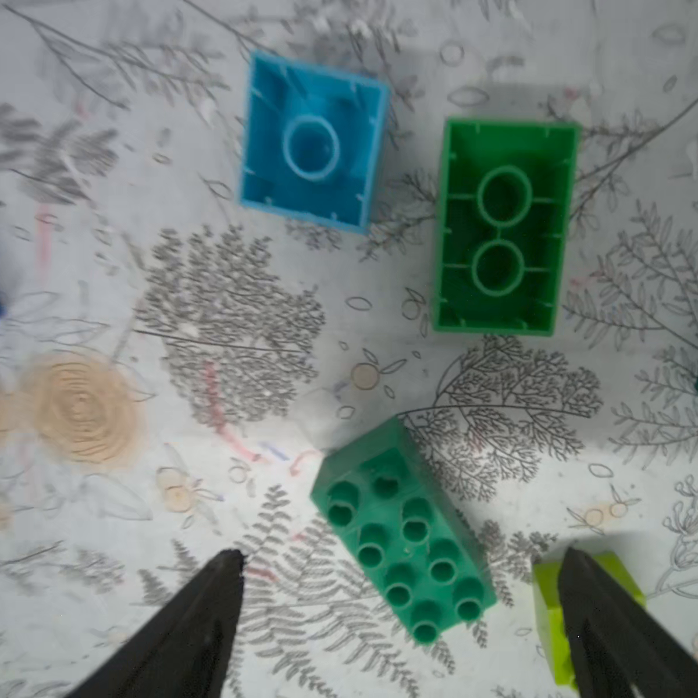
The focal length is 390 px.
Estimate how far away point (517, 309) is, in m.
0.108
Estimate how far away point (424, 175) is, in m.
0.115
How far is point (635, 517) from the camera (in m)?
0.142
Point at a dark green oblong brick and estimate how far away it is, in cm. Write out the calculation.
Position in the image: (401, 532)
Endpoints: (347, 445), (459, 623)
Apparent size = √((459 - 347)² + (623 - 445)²) = 210 px
True size ≈ 6.6 cm
Distance from the camera = focal length · true size / apparent size = 390 · 6.6 / 210 = 12.3 cm
